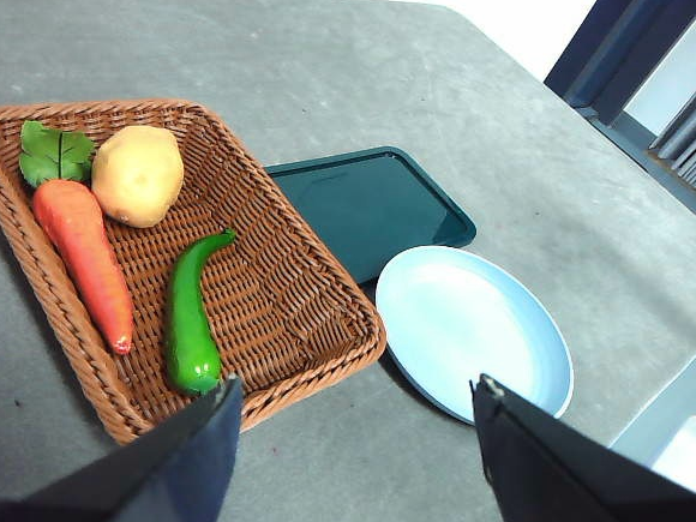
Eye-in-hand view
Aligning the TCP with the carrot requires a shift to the left.
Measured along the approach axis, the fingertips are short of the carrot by 9.1 in.
